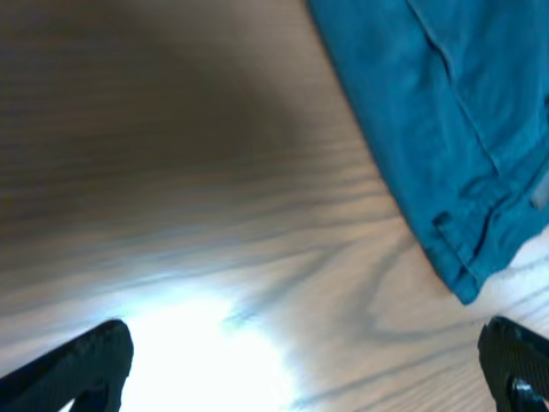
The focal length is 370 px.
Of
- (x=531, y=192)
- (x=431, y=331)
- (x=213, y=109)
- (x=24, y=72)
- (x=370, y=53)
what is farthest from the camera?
(x=531, y=192)

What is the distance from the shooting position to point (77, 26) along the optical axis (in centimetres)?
13.6

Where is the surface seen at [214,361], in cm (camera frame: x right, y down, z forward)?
(-2.5, 6.6, 16.0)

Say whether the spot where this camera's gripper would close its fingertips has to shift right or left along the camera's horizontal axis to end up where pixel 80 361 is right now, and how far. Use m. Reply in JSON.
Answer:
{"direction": "left", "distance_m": 0.046}

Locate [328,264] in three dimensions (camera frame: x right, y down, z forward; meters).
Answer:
(0.027, 0.029, 0.179)

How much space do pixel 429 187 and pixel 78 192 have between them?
0.549ft

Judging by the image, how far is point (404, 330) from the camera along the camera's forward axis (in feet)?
0.651

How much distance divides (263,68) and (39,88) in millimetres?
83

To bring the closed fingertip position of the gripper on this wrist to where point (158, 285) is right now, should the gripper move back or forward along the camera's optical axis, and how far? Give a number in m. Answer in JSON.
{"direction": "forward", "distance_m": 0.055}

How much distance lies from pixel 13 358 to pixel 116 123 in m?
0.089

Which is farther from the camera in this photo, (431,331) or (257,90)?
(431,331)

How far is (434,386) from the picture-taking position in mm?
209

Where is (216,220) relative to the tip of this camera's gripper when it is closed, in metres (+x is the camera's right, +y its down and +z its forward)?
(-0.031, -0.028, 0.063)

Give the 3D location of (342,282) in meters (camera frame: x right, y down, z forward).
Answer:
(0.034, 0.038, 0.182)

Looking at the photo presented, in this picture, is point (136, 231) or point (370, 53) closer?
point (136, 231)

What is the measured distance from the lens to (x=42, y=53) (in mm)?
133

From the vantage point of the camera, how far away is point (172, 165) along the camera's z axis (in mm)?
150

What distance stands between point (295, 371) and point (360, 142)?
0.115 meters

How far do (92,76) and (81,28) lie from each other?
17 mm

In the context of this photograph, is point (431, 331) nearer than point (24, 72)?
No

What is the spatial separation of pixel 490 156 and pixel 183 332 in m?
0.198

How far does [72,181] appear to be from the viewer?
13.8 centimetres

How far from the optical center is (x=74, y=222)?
13.9 centimetres

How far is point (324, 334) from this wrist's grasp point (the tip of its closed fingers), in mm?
91

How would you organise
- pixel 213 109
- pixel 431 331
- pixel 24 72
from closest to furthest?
pixel 24 72 < pixel 213 109 < pixel 431 331

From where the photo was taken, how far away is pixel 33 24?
0.132 meters

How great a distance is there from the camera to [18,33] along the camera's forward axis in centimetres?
13.1
